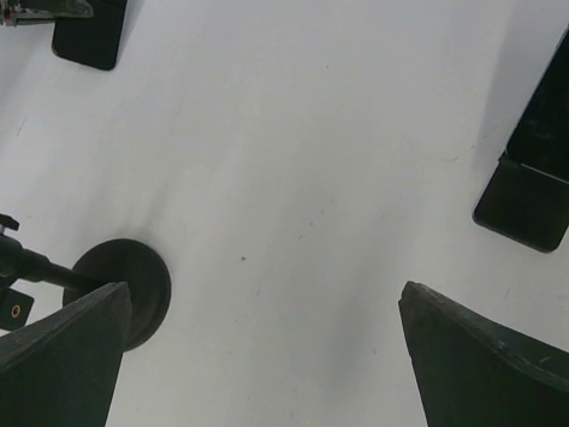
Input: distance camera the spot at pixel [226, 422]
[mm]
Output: I'd estimate 397 mm.
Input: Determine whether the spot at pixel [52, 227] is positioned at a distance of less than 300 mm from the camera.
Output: no
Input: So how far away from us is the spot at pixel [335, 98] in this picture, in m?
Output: It's 0.486 m away.
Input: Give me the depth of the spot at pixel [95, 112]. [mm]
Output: The spot at pixel [95, 112] sits about 548 mm away.
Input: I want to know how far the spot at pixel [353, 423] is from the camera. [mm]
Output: That's 377 mm.
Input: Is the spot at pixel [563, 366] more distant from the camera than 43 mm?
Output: yes
